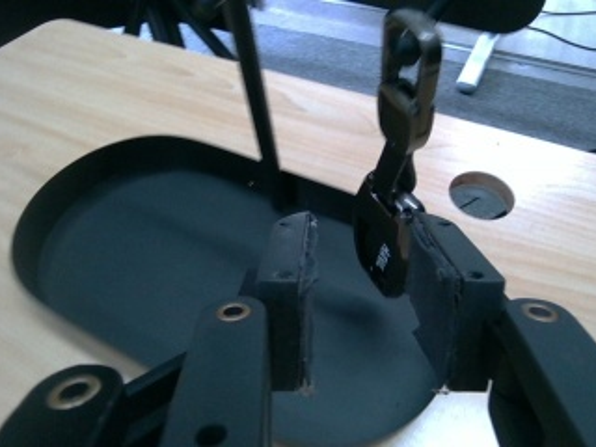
How much distance separates the camera from the point at (345, 354) in millimetres? Answer in JSON.
Answer:
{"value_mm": 236}
How much distance separates the camera from the point at (433, 261) in millimetres? Answer in JSON.
Answer:
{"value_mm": 81}
How much distance separates the camera from the point at (200, 177) in millimetres? Answer in JSON.
Answer:
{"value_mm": 333}
How much distance separates the camera from the point at (138, 202) in millimetres? Answer in JSON.
Answer:
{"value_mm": 322}
How much distance separates the camera from the point at (38, 280) in millimetres? Answer in JSON.
Answer:
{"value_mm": 283}
How much distance separates the camera from the point at (505, 202) in millimetres? Answer in JSON.
Answer:
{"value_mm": 306}
